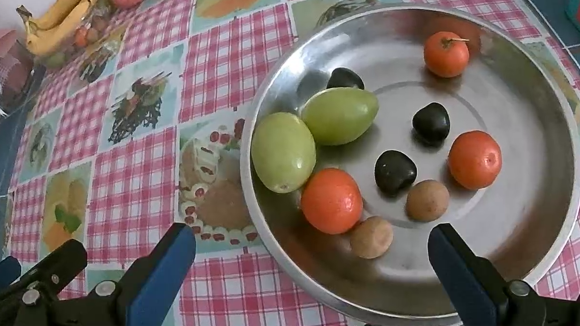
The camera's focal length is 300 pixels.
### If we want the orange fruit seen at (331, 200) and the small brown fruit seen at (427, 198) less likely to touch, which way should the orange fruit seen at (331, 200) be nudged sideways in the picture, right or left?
left

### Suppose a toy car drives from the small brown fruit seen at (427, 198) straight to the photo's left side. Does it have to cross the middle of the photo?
yes

